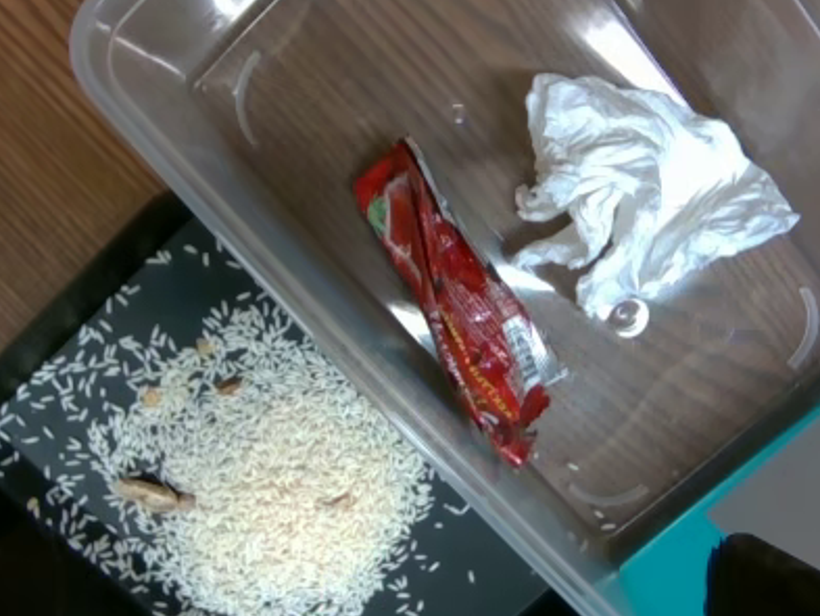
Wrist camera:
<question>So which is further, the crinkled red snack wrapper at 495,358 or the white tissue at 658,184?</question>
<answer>The crinkled red snack wrapper is farther.</answer>
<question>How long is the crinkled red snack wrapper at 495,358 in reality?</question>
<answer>That's around 130 millimeters.</answer>
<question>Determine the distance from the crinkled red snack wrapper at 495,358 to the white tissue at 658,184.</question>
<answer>Best guess: 95 millimeters.</answer>
